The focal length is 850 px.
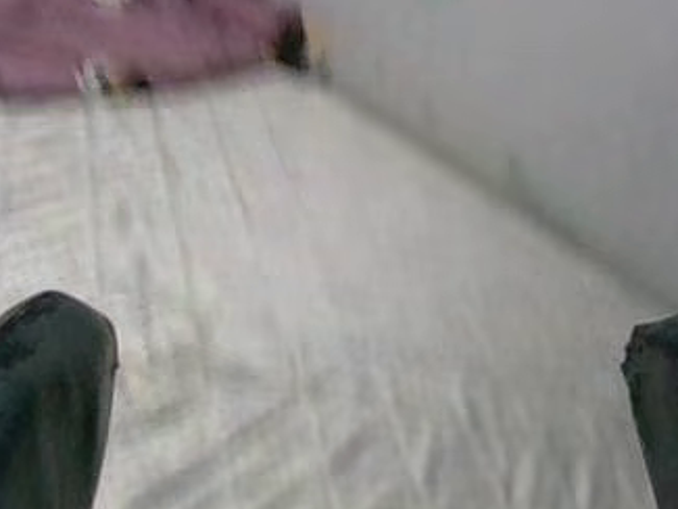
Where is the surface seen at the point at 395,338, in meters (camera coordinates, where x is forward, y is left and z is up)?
(0.935, -0.061, -0.093)

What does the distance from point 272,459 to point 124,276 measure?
0.246m

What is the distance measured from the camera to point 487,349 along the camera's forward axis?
3.289ft

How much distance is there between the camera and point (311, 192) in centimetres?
116.1

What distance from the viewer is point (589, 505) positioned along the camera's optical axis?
2.729 ft

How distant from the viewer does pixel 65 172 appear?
93.2 centimetres

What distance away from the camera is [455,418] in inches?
33.75

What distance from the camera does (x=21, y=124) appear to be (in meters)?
0.981

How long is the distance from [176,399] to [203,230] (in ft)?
0.957

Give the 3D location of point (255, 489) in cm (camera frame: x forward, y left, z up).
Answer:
(65.4, 6.6, -18.3)

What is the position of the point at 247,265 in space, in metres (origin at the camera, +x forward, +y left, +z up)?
(0.928, 0.101, -0.013)

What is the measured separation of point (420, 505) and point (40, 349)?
683 mm

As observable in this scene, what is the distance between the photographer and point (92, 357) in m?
0.094

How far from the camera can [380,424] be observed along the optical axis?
0.794 metres

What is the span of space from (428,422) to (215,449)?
0.802 feet

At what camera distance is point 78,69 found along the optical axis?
1.119 metres

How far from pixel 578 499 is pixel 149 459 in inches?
17.20
